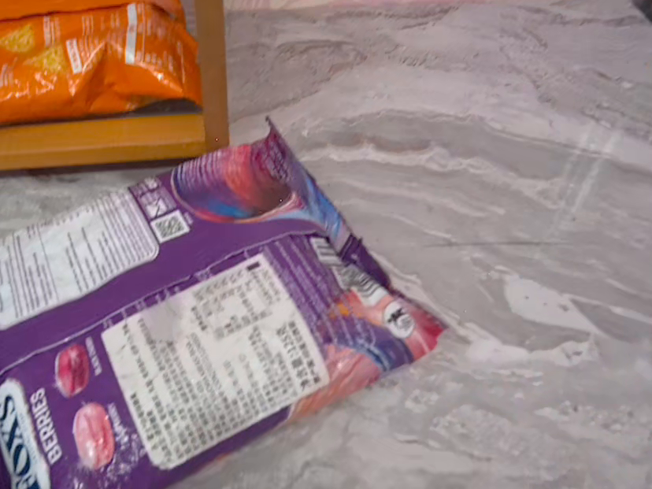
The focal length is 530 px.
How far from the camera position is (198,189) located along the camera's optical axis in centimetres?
20.8

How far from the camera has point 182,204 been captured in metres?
0.20

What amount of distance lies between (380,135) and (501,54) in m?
0.11

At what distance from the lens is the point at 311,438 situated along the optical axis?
0.570ft

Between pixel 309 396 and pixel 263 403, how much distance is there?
1.5 centimetres

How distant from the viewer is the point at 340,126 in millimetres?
300

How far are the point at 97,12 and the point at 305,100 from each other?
11.7 centimetres

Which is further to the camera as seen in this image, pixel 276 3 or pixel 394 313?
pixel 276 3

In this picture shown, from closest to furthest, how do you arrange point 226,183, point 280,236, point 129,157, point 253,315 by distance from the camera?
point 253,315, point 280,236, point 226,183, point 129,157

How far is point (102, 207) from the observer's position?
20.2 cm

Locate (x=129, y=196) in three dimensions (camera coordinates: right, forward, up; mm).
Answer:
(-79, 206, 18)

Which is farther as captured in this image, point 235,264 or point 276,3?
point 276,3

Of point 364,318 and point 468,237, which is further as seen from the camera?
point 468,237

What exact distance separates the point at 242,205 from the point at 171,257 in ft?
0.11

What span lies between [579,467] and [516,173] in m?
0.14

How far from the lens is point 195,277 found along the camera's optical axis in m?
0.17

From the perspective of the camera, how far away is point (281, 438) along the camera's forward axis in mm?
172

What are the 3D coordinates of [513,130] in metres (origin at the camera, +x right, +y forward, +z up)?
(0.092, 0.308, 0.052)

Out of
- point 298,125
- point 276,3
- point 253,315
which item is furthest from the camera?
point 276,3

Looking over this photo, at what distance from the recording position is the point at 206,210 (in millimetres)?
198

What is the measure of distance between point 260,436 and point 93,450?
0.05m

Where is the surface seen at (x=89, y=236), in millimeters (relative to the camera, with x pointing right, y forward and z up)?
(-89, 189, 3)

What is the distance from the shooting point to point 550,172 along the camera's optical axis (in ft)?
0.94
